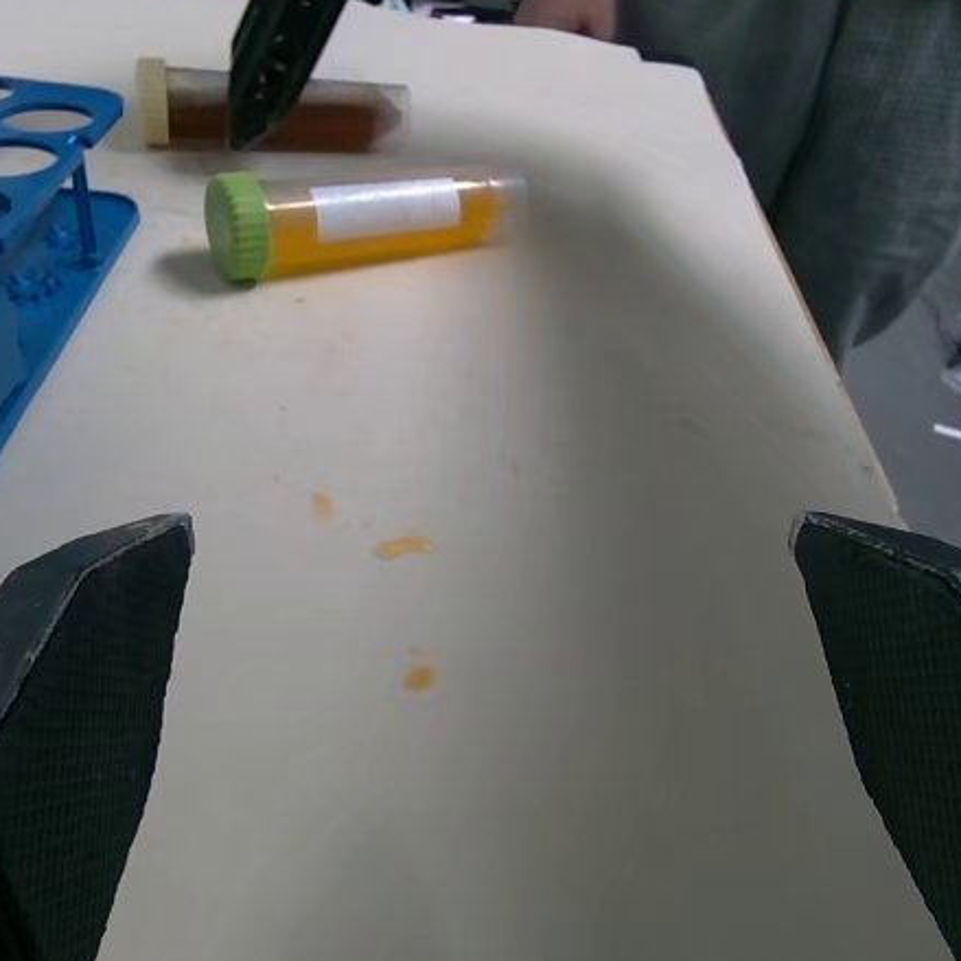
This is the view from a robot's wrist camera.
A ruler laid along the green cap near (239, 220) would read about 1.3 in.
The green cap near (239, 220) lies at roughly 10.6 in from the camera.
